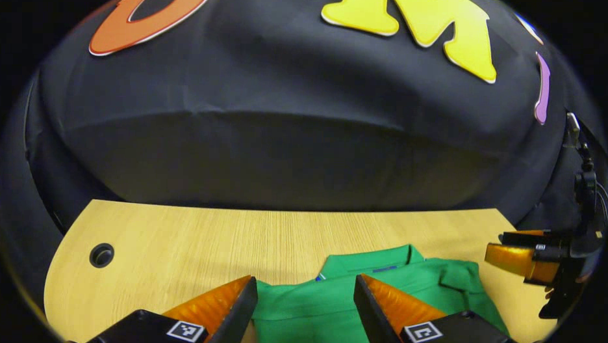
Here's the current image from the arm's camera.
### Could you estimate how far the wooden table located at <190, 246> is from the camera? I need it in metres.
0.238 m

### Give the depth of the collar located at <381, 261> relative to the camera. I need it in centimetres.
24.6 cm

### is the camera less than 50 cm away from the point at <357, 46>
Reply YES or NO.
YES

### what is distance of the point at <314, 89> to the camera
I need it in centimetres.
24.8 cm

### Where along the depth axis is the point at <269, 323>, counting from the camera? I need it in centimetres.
14.7 cm

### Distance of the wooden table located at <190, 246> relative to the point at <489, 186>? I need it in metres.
0.650 m

